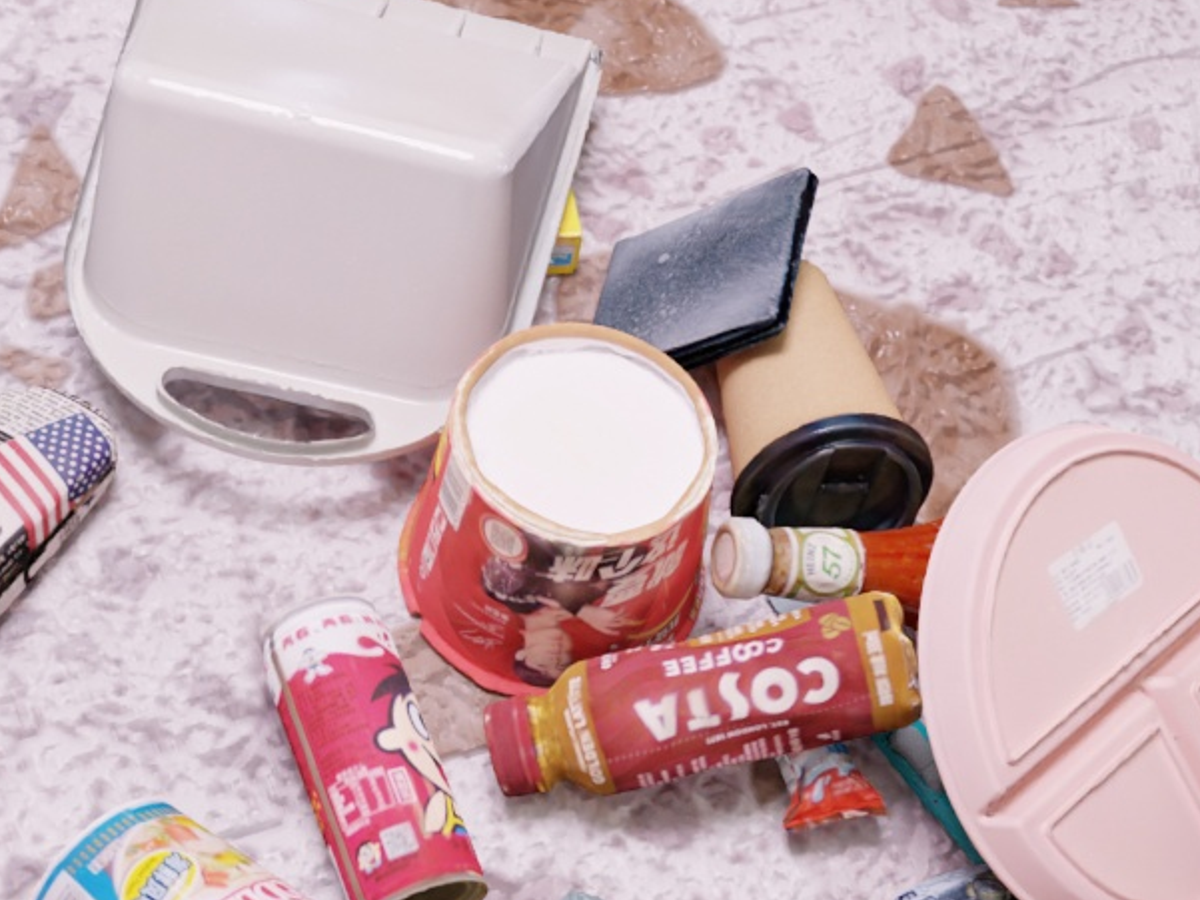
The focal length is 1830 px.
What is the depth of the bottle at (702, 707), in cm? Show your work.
Edges: (488, 754), (916, 654)
True size parallel to the image plane ~ 18.0 cm
Size in pixels = sqrt((916 - 488)**2 + (754 - 654)**2) = 440 px
Distance from the camera = focal length * true size / size in pixels = 1830 * 18.0 / 440 = 74.9 cm
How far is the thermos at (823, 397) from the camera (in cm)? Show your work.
Edges: (808, 262), (808, 527)
True size parallel to the image plane ~ 12.1 cm
Size in pixels = 527 - 262 = 265 px
Distance from the camera = focal length * true size / size in pixels = 1830 * 12.1 / 265 = 83.6 cm
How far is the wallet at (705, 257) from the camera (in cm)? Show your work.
Edges: (593, 319), (806, 229)
True size parallel to the image plane ~ 10.7 cm
Size in pixels = sqrt((806 - 593)**2 + (319 - 229)**2) = 231 px
Distance from the camera = focal length * true size / size in pixels = 1830 * 10.7 / 231 = 84.8 cm
